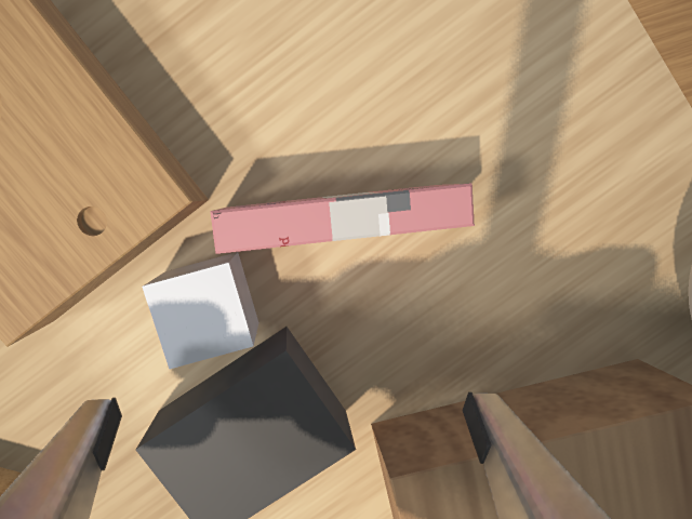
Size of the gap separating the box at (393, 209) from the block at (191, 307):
4mm
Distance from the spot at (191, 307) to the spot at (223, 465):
52mm
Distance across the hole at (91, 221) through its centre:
9mm
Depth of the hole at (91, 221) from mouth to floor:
3mm
